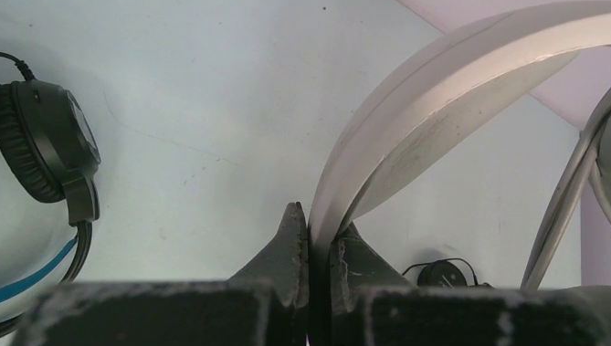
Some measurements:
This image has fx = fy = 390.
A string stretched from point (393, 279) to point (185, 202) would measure 39.2 centimeters.
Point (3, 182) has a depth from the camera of 37.4 centimeters.
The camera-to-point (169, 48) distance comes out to 47.3 centimeters.
